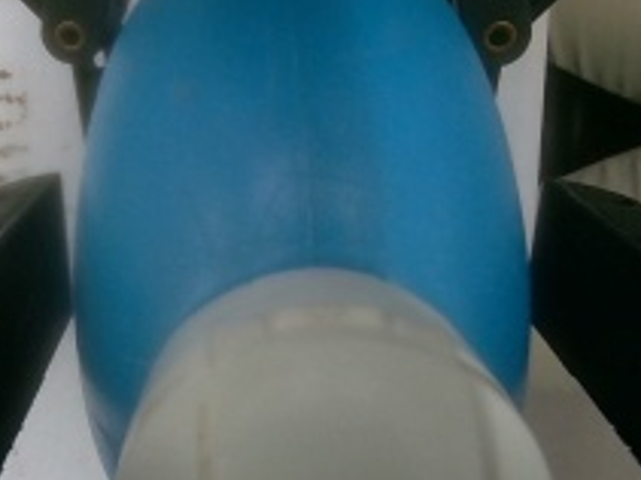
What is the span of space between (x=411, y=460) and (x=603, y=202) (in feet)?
0.179

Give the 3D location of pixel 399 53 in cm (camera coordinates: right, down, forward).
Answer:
(1.0, -2.4, 8.4)

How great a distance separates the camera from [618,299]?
89 millimetres

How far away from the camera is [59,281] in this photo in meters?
0.094

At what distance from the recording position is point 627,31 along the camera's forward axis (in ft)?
1.446

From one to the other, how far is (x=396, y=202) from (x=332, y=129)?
1.1cm

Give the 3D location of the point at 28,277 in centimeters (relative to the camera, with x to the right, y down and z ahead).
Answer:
(-3.9, 0.5, 8.4)

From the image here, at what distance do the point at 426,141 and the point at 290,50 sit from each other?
23 mm

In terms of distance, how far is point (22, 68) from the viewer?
265 mm

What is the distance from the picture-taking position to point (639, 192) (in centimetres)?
46.9

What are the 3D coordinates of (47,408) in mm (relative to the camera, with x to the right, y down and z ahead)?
(-126, 78, 294)

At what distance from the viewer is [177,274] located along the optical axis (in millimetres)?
72

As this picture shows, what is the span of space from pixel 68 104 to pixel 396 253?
0.238 m

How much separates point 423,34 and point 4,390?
0.070 meters

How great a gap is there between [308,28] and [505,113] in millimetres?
244

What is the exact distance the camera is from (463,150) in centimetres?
8.3

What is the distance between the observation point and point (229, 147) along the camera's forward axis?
0.253 ft

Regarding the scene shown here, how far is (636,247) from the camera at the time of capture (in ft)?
0.280
